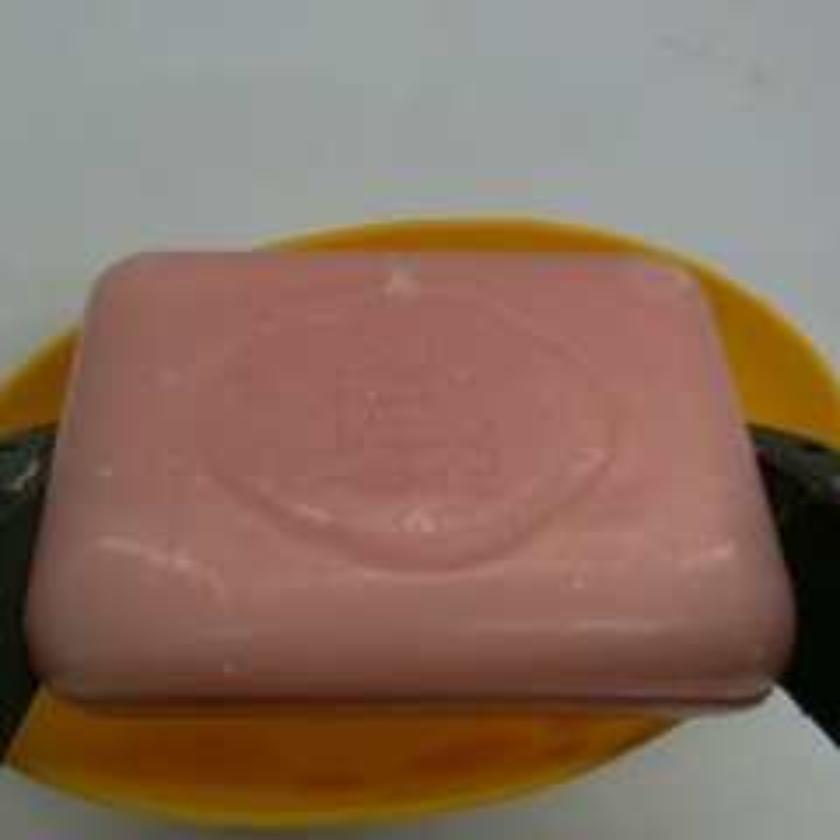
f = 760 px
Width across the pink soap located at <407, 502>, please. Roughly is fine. 5 cm
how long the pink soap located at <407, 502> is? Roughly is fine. 7 cm
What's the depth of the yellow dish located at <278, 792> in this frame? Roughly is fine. 9 cm
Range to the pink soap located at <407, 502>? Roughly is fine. 7 cm
